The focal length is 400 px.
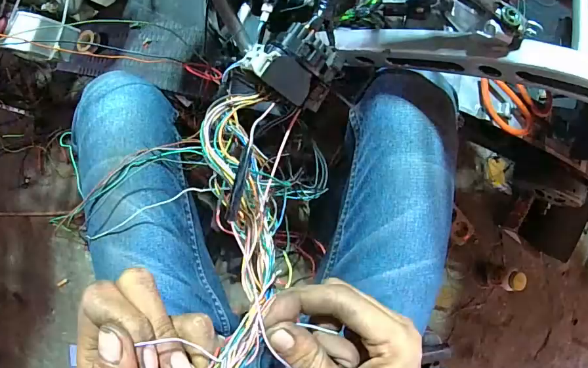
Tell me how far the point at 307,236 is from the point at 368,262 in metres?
0.415

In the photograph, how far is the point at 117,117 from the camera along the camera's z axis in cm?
35.8

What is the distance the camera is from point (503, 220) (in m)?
0.898

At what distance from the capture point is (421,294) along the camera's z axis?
393 millimetres

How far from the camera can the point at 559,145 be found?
0.488m

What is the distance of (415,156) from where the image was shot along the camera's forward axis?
0.372 meters

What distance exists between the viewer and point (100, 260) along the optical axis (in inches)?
14.70

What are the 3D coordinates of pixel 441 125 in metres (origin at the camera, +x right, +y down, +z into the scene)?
(0.144, -0.062, 0.376)

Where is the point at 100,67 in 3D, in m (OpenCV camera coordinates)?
(-0.319, -0.215, 0.618)

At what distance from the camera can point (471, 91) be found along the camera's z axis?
490 millimetres

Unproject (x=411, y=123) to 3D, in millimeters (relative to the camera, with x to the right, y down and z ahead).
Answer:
(111, -61, 370)

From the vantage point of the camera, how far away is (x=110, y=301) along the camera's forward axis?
17.0 centimetres

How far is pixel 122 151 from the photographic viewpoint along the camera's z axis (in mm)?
358

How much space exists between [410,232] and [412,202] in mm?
29
